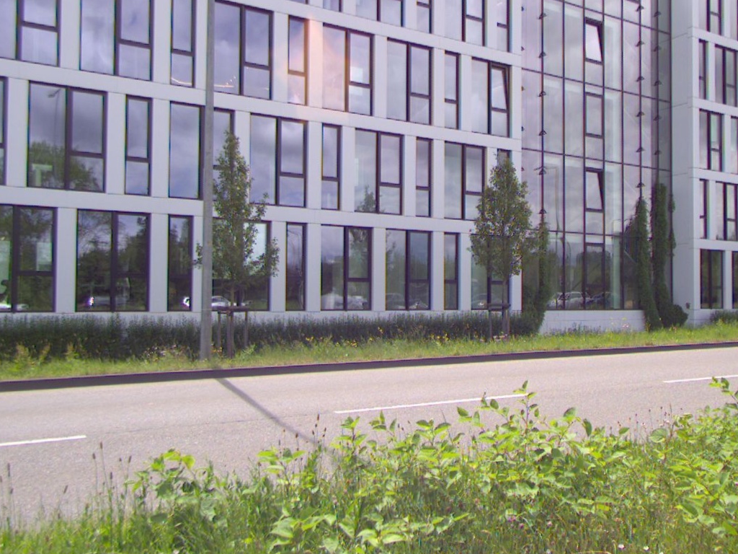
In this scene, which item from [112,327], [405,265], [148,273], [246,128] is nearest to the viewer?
[112,327]

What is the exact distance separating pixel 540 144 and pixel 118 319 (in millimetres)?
20124

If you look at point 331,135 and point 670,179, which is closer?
point 331,135

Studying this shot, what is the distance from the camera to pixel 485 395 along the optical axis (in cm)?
903

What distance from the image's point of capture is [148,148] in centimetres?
2245

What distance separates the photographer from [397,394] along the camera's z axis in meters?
9.16

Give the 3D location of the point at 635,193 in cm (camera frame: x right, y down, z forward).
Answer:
(1359, -407, 3584)

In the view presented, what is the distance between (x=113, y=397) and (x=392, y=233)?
66.8ft

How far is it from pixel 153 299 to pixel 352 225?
11.5m

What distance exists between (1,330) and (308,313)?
9592 millimetres

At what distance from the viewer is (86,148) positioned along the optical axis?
71.2 ft

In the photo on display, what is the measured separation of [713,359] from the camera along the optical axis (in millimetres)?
13275

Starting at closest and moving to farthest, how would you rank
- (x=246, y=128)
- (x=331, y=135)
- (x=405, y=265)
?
(x=246, y=128)
(x=331, y=135)
(x=405, y=265)

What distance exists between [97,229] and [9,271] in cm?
711

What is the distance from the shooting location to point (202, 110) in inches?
486

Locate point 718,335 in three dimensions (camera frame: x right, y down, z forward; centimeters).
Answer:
(860, 139, 1723)

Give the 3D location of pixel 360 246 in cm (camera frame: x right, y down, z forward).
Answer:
(-33, -129, 3119)

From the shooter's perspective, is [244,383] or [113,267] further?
[113,267]

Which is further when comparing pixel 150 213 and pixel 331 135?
pixel 331 135

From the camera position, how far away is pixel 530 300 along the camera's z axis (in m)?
31.9

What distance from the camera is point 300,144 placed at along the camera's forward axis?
25.4 meters

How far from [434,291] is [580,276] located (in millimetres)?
9631

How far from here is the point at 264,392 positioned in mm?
9210
